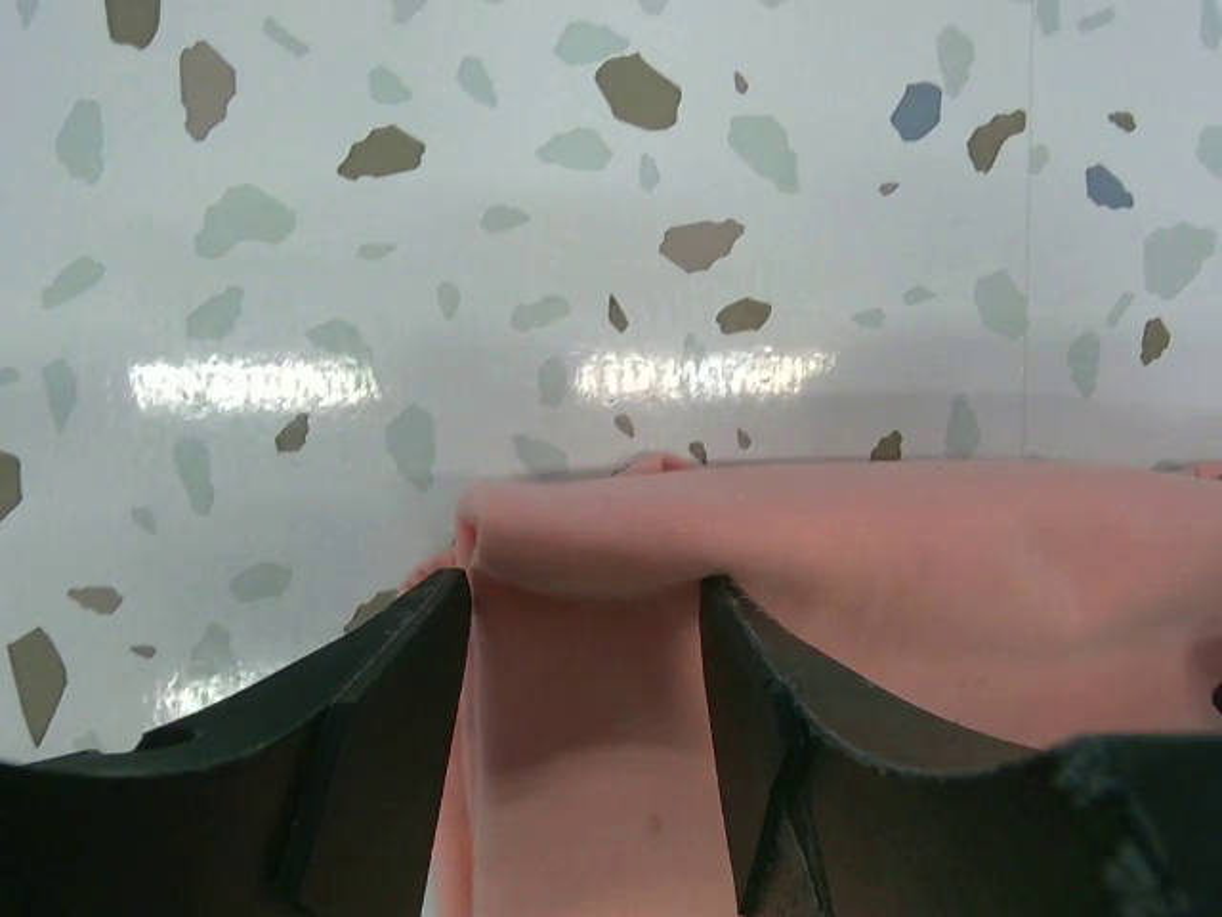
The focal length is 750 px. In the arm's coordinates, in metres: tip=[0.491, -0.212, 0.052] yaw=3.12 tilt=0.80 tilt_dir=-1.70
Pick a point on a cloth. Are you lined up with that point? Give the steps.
Cloth: pixel (1033, 600)
Where the gripper would land if it went straight down: (580, 583)
Offset right in the image ≈ 0.096 m
Offset up in the image ≈ -0.004 m
Image right, in the arm's axes = (cos(yaw), sin(yaw)) = (cos(3.12), sin(3.12)) = (-1.000, 0.022)
Image up, in the arm's axes = (-sin(yaw), cos(yaw)) = (-0.022, -1.000)
Move = offset right * image right + offset up * image up = 0.096 * (-1.000, 0.022) + (-0.004) * (-0.022, -1.000) = (-0.096, 0.006) m
Goal = tip + move = (0.491, -0.212) + (-0.096, 0.006) = (0.395, -0.206) m
Length of the move = sqrt((-0.096)^2 + 0.006^2) = 0.096 m
Lined up (within 0.02 m)? 0.096 >= 0.02, so no
